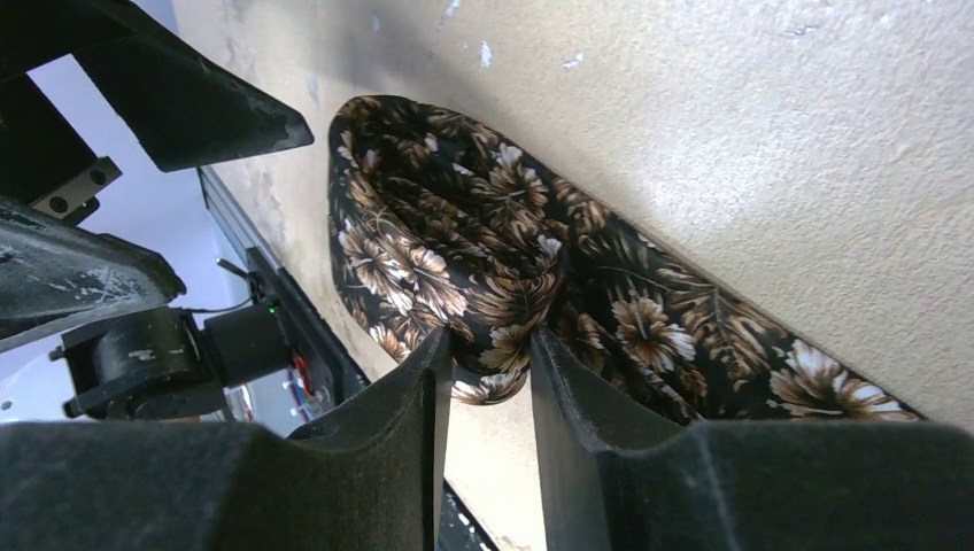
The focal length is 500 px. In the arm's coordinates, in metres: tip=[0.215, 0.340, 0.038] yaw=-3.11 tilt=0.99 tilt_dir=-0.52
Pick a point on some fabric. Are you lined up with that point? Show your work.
Fabric: pixel (478, 247)
Going straight down, the gripper lands at: (555, 309)
Error right in the image ≈ -0.005 m
Error up in the image ≈ 0.026 m
Image right, in the arm's axes = (cos(yaw), sin(yaw)) = (cos(-3.11), sin(-3.11)) = (-1.000, -0.032)
Image up, in the arm's axes = (-sin(yaw), cos(yaw)) = (0.032, -1.000)
Move = error right × image right + error up × image up = -0.005 × (-1.000, -0.032) + 0.026 × (0.032, -1.000) = (0.006, -0.026) m
Goal = tip + move = (0.215, 0.340) + (0.006, -0.026) = (0.221, 0.314) m
Length of the move = √(0.006² + (-0.026)²) = 0.027 m
Lined up (within 0.02 m)? 0.027 ≥ 0.02, so no
